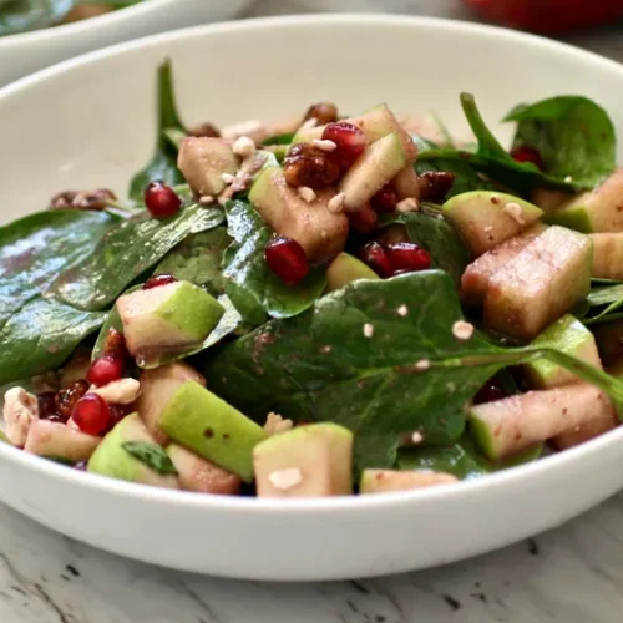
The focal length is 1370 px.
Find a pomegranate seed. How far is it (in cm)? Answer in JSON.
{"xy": [287, 259], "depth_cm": 30.5}
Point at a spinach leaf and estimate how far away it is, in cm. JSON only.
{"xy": [128, 256], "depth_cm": 33.7}
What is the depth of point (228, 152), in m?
0.342
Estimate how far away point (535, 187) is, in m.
0.353
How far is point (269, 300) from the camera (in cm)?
30.4
